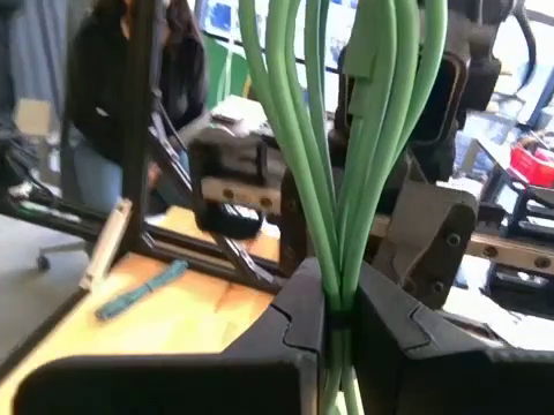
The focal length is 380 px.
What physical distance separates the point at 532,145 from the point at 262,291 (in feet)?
7.331

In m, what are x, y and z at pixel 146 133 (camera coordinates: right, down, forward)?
(-0.197, -0.113, 0.579)

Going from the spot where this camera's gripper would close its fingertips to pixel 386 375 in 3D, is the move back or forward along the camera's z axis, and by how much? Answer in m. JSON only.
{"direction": "back", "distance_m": 0.043}

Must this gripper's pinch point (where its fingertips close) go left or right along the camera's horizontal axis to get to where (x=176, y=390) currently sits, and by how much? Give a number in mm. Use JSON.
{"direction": "left", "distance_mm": 28}

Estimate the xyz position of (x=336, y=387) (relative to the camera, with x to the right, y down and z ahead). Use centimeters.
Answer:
(1.4, 4.4, 8.9)

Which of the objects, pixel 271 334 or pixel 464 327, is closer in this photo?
pixel 271 334

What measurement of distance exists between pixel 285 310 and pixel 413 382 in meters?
0.027

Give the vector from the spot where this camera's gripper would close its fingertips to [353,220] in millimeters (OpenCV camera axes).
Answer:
(0, -16, -22)

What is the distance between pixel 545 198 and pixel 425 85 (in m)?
0.095

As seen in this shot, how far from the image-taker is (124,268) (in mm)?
656

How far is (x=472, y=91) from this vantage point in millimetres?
169

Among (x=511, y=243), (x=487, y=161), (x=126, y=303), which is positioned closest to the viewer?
(x=511, y=243)

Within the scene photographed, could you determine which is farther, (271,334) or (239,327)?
(239,327)

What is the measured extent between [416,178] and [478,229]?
36mm

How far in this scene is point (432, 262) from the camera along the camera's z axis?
148 mm

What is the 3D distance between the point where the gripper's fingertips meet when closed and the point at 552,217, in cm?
9.6

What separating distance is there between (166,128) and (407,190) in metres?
0.534

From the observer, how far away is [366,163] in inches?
3.25

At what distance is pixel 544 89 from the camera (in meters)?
2.981

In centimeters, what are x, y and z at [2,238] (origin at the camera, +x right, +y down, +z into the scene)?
(-127.9, 14.3, 182.6)

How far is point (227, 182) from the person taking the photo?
0.187m

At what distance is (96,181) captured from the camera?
134.5 centimetres

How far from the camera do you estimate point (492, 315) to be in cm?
73.1

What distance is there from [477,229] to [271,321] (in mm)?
126

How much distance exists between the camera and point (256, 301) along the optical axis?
0.654 metres

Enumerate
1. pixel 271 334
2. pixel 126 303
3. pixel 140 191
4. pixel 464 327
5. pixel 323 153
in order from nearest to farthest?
pixel 271 334
pixel 323 153
pixel 126 303
pixel 140 191
pixel 464 327

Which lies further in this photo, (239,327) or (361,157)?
(239,327)
